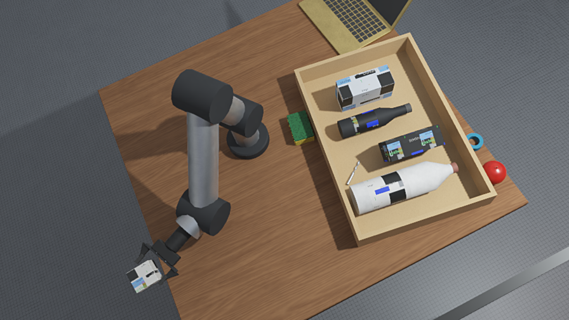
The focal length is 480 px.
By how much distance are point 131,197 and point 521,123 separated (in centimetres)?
203.5

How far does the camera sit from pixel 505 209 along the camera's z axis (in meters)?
1.368

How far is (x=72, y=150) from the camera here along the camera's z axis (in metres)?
2.677

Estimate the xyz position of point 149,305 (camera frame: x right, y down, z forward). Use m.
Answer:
(-0.637, 0.685, 2.265)

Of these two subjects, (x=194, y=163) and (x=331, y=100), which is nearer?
(x=194, y=163)

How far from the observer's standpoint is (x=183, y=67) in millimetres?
1717

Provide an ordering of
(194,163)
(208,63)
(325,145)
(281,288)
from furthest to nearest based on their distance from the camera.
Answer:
(208,63) → (325,145) → (281,288) → (194,163)

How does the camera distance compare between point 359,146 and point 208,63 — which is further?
point 208,63

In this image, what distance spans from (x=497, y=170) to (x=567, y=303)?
3.595ft

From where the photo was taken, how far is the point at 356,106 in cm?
155.1

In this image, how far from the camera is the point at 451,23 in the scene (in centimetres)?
272.7

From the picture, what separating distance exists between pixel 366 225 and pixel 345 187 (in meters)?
0.132

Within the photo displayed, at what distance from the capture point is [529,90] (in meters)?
2.492

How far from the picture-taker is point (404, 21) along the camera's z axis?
2.770 m

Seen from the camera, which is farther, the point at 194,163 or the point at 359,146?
the point at 359,146

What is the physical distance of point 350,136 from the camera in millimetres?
1500

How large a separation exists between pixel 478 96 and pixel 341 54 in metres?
1.194

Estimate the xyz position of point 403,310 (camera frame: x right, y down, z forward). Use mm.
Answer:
(526, 666, 2119)

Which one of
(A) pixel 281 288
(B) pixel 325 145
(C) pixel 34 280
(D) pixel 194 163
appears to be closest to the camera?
(D) pixel 194 163

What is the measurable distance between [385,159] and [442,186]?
0.186m

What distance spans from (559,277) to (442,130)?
1.114 metres

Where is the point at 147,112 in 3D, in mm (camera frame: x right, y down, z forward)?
(-475, -166, 1656)

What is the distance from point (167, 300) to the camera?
226.3 centimetres
